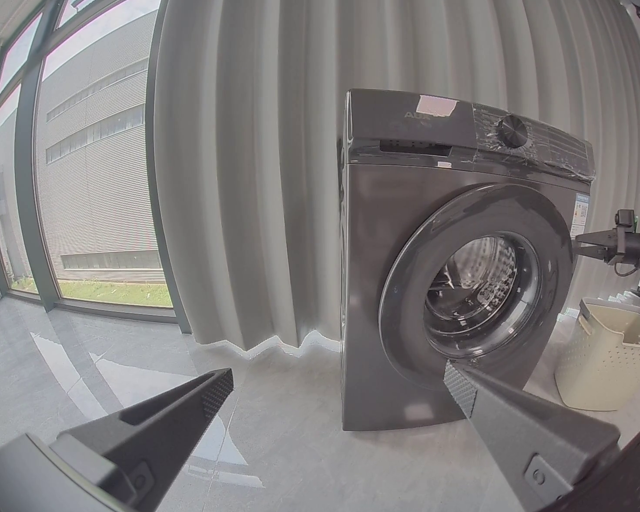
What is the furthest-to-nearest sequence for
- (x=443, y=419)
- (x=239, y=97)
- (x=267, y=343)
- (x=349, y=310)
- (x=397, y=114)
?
1. (x=267, y=343)
2. (x=239, y=97)
3. (x=443, y=419)
4. (x=349, y=310)
5. (x=397, y=114)

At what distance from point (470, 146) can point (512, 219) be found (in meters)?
0.172

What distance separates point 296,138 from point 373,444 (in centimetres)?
97.8

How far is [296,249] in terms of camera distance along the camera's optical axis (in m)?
0.806

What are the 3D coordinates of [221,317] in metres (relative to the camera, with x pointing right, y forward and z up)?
(-0.423, 0.914, -0.262)

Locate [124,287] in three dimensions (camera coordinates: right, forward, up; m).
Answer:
(-1.277, 1.198, -0.200)

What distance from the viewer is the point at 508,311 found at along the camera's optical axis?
1.493 feet

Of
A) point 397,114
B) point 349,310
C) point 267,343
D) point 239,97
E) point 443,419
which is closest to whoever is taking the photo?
point 397,114

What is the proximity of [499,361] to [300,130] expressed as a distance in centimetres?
90.9

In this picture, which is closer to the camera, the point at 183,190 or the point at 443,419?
the point at 443,419

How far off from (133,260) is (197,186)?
801mm

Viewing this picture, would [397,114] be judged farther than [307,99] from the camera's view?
No

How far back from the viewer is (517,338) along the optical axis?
430mm

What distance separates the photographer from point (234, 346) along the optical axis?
96.0 cm

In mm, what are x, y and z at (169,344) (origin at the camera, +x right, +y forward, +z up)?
(-736, 944, -428)

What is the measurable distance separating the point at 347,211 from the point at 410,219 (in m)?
0.106

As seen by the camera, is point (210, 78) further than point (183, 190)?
No

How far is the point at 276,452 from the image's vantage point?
50.8 cm

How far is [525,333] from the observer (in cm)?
42.4

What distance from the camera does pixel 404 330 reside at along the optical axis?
39.2 centimetres

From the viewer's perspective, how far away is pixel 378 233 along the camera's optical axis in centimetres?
37.1

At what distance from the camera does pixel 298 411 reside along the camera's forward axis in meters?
0.651

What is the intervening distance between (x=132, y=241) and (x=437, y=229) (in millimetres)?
1436
